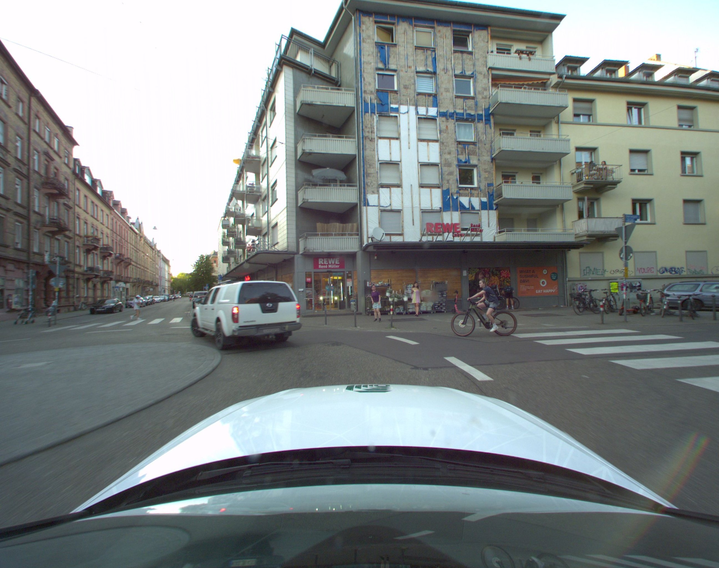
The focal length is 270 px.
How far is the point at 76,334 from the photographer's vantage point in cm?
1086

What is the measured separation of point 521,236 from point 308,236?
40.1 feet

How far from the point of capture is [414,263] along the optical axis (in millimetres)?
15280

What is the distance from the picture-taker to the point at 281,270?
17809 millimetres

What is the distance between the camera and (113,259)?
145ft

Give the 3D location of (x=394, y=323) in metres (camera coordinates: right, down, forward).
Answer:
(1.21, 1.64, 10.80)

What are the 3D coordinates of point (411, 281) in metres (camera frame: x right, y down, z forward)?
(2.68, -0.04, 15.27)

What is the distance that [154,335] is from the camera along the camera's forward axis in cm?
991

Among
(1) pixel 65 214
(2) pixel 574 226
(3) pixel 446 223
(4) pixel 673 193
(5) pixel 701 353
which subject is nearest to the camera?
(5) pixel 701 353

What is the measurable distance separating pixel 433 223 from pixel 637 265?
13894mm

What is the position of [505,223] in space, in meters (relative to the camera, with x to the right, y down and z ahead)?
(9.25, -3.85, 17.69)

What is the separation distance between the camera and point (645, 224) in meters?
17.5

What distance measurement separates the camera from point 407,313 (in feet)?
47.8

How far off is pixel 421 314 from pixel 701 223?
20.9 metres

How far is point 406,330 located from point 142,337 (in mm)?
9313

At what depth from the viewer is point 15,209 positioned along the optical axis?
20.2 m

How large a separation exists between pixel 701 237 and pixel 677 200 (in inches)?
119

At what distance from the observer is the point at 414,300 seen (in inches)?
534

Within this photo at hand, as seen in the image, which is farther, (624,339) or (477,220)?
(477,220)

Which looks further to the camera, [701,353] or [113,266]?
[113,266]

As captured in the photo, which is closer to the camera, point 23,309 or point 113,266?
point 23,309

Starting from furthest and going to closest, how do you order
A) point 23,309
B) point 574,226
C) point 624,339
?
point 23,309, point 574,226, point 624,339

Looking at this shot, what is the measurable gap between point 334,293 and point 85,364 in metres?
13.6
